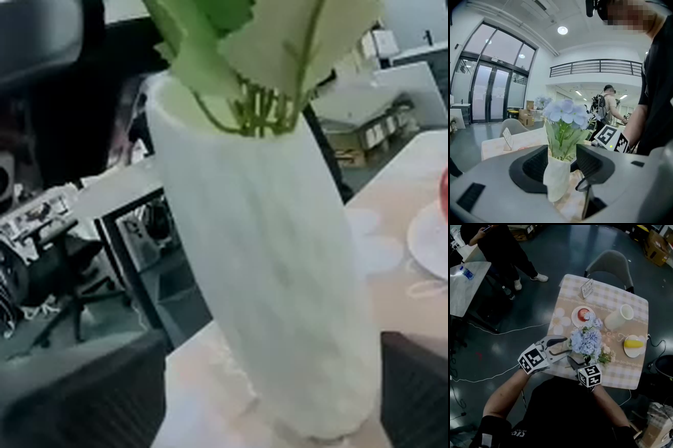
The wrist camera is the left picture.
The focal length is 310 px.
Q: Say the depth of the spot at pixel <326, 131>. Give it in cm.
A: Approximately 243 cm
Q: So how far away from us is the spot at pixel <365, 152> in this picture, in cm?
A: Approximately 239 cm
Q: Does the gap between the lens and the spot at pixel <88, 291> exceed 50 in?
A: Yes
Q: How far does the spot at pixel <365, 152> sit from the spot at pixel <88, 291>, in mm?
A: Approximately 2426 mm
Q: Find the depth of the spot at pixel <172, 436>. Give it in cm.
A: Approximately 21 cm
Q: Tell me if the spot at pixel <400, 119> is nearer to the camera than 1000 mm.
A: No
